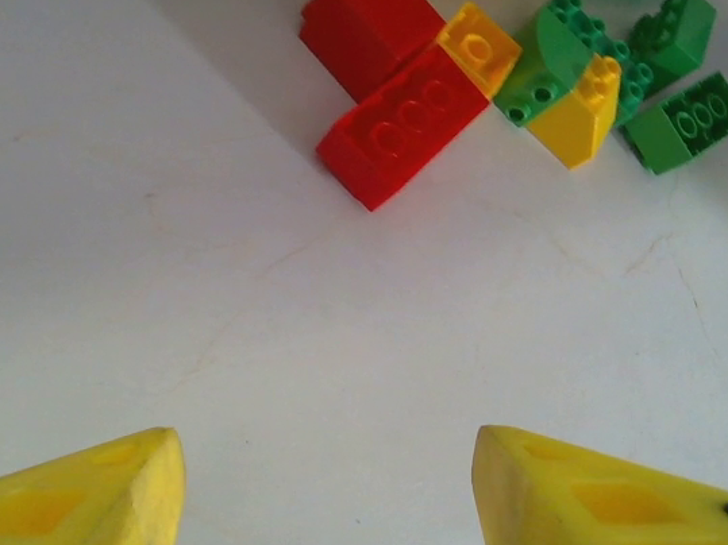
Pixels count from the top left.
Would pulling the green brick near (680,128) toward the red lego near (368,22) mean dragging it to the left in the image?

yes

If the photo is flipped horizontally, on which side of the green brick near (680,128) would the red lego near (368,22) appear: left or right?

right

